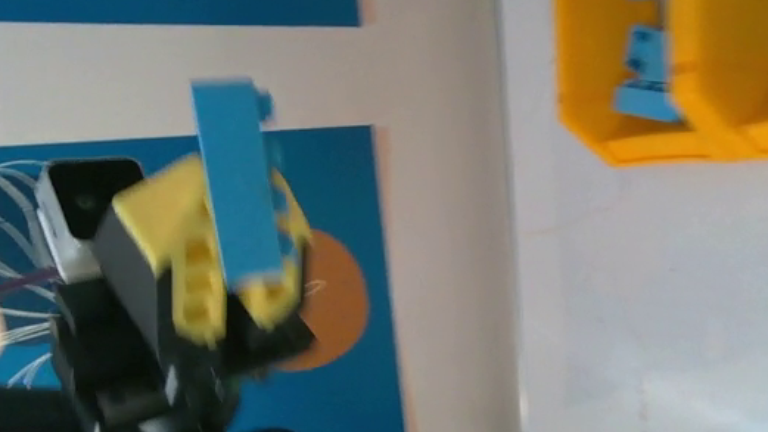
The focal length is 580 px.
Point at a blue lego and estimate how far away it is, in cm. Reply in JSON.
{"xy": [230, 106], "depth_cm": 18.4}
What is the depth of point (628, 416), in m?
0.536
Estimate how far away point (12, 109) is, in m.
0.518
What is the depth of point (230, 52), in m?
0.592
